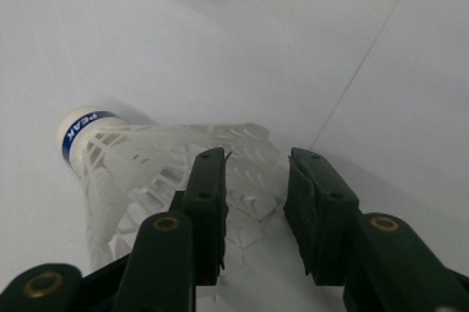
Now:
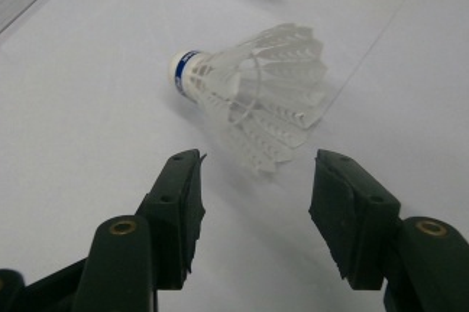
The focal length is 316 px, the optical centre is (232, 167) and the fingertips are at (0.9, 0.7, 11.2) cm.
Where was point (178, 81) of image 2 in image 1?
[66, 153]
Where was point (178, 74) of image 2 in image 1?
[67, 143]
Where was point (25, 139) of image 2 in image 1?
out of view
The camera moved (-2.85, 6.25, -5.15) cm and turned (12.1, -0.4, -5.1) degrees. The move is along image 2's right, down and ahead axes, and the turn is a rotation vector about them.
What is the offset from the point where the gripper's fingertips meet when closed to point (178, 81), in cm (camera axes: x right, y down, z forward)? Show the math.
Same point in image 1: (66, 153)
Lens distortion: small
Without the rotation = (66, 153) rotated by (-12.1, 0.4, 5.1) degrees = (66, 205)
Disparity in y = 205 - 81 = 124 px
Pixels from centre = 205 - 167 = 38 px
Depth = (focal length * move down - pixels from centre * move ahead) / disparity = (316 * 6.25 - 38 * (-5.15)) / 124 = (1975 - (-195.7)) / 124 = 2170.7 / 124 = 17.5 cm
Right of the camera = (x - centre x) * depth / focal length = (178 - 232) * 17.5 / 316 = -3.0 cm
Down from the camera = (y - centre y) * depth / focal length = (81 - 167) * 17.5 / 316 = -4.8 cm
Offset = (right, down, depth) - fingertips = (-3.0, -4.8, 17.5) - (0.9, 0.7, 11.2) = (-3.9, -5.5, 6.3) cm
Is that point where the fingertips would close? no
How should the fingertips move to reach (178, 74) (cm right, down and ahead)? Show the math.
Same point in image 1: (67, 143)
Lens distortion: small
Without the rotation = (67, 143) rotated by (-12.1, 0.4, 5.1) degrees = (69, 195)
Disparity in y = 195 - 74 = 121 px
Pixels from centre = 195 - 167 = 28 px
Depth = (focal length * move down - pixels from centre * move ahead) / disparity = (316 * 6.25 - 28 * (-5.15)) / 121 = (1975 - (-144.2)) / 121 = 2119.2 / 121 = 17.5 cm
Right of the camera = (x - centre x) * depth / focal length = (178 - 232) * 17.5 / 316 = -3.0 cm
Down from the camera = (y - centre y) * depth / focal length = (74 - 167) * 17.5 / 316 = -5.2 cm
Offset = (right, down, depth) - fingertips = (-3.0, -5.2, 17.5) - (0.9, 0.7, 11.2) = (-3.9, -5.9, 6.3) cm
Is that point where the fingertips would close? no
